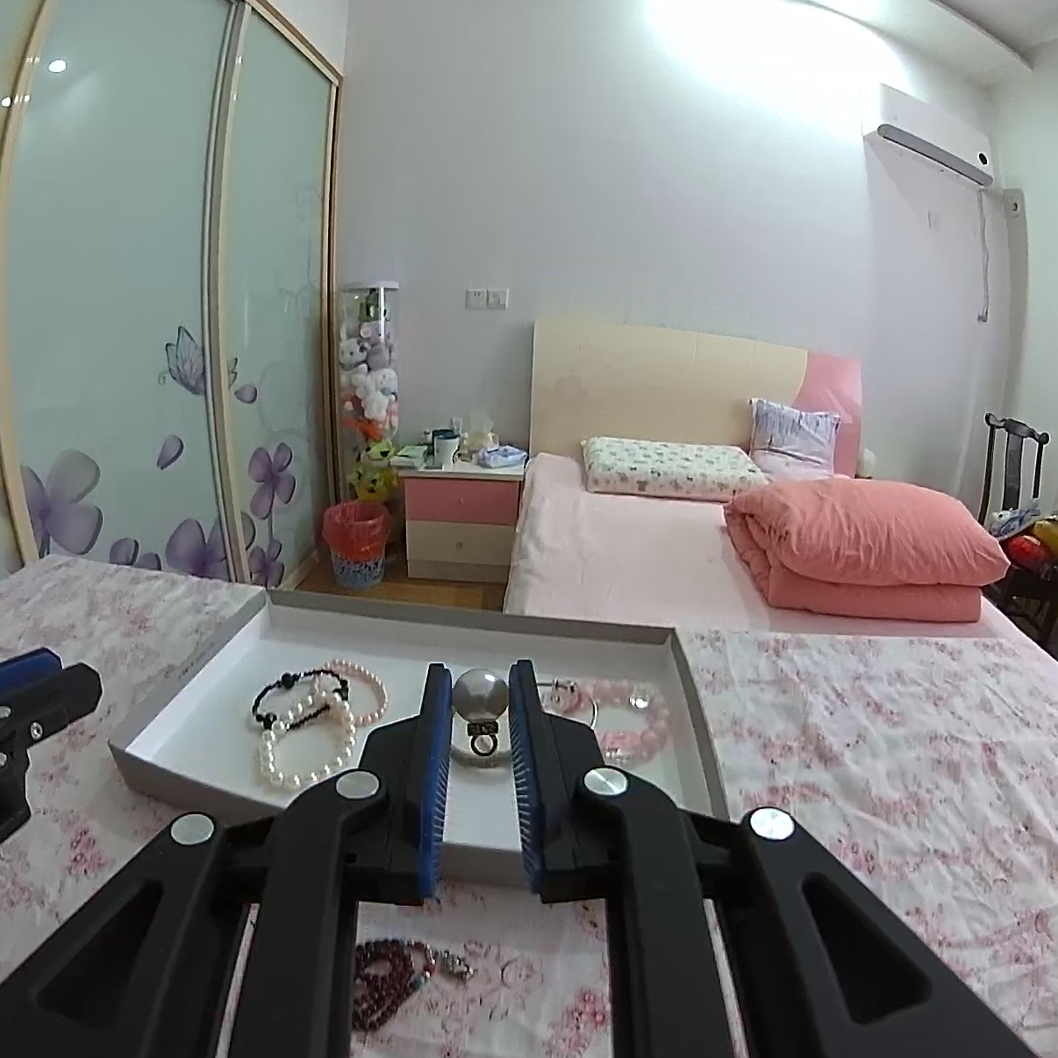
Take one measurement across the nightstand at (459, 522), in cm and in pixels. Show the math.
Real size ~ 46.4 cm
Edges: (457, 580), (462, 462)
Apparent size = sqrt((462 - 457)**2 + (580 - 462)**2) = 118 px
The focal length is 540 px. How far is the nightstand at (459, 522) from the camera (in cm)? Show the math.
Distance from the camera = focal length * real size / apparent size = 540 * 46.4 / 118 = 212.3 cm
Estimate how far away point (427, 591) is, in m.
2.064
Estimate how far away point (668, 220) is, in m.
1.848
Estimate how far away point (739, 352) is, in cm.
194.0
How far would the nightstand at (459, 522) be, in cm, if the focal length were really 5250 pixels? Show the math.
Distance from the camera = focal length * real size / apparent size = 5250 * 46.4 / 118 = 2064.4 cm
